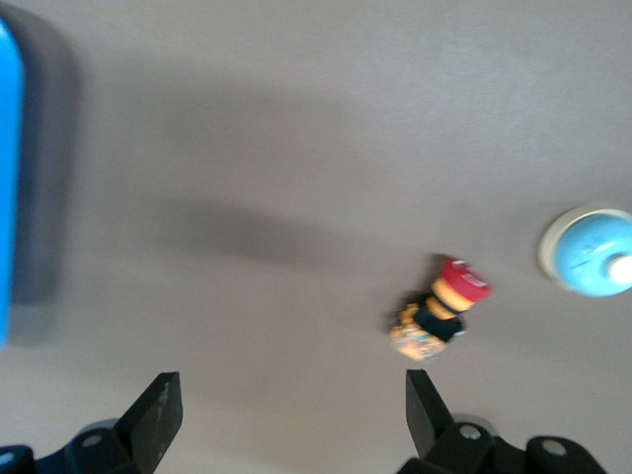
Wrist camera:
Which object has the greater depth, the spot at (63, 263) or the spot at (544, 96)?
spot at (63, 263)

Which object has the greater depth, the spot at (511, 213) or the spot at (259, 372)?
spot at (259, 372)

Compute the depth of the spot at (6, 158) in camera coordinates. Answer in mm. Just the number.
239

From the camera, how far is the spot at (150, 138)? Answer in mm. Just the number.
261

How far does the spot at (573, 58) lie from the point of view of this shot? Answer in mm. Just the number.
237

